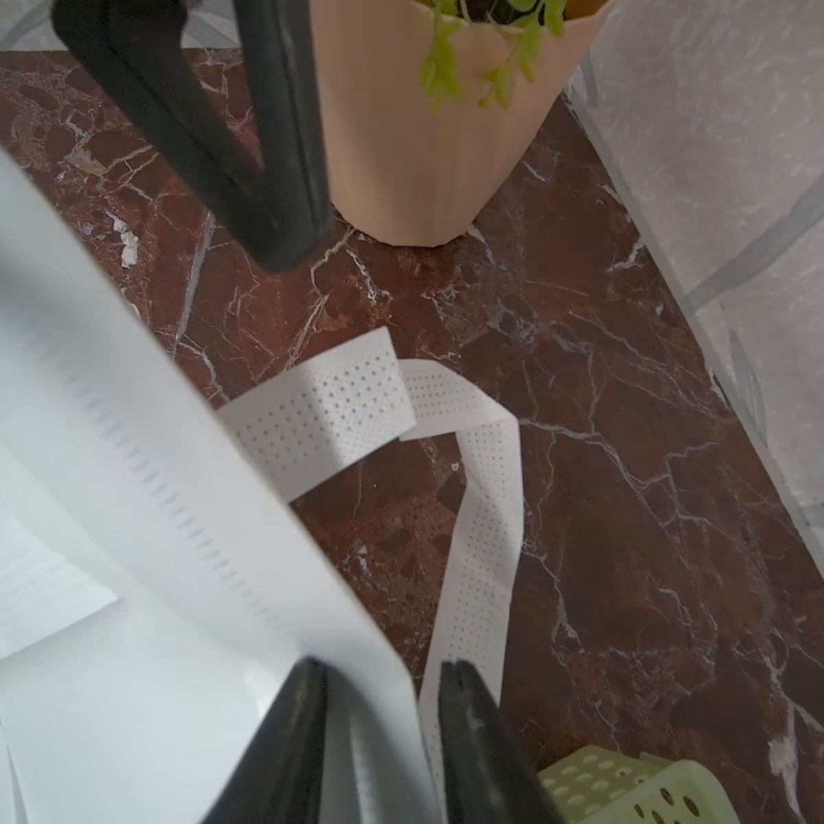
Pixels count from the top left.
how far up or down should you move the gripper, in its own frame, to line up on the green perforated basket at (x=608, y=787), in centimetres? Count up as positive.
-16.9
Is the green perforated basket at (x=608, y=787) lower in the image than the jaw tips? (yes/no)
Yes.
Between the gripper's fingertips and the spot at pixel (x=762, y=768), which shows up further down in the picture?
The spot at pixel (x=762, y=768).
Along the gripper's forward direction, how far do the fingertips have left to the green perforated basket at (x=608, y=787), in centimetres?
6.7
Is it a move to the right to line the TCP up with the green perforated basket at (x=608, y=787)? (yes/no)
Yes.
